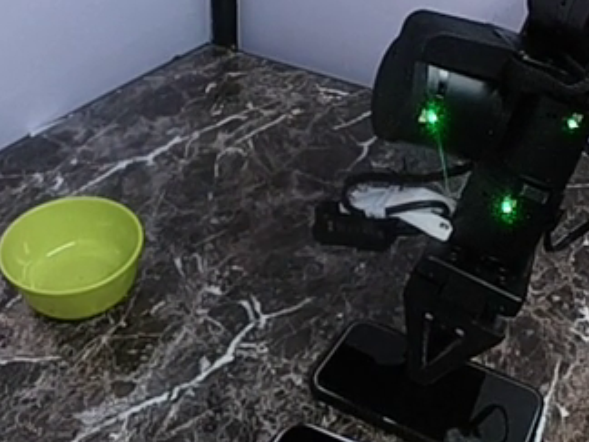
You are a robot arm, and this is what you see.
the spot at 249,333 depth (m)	0.454
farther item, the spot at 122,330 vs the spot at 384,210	spot at 122,330
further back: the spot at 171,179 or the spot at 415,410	spot at 171,179
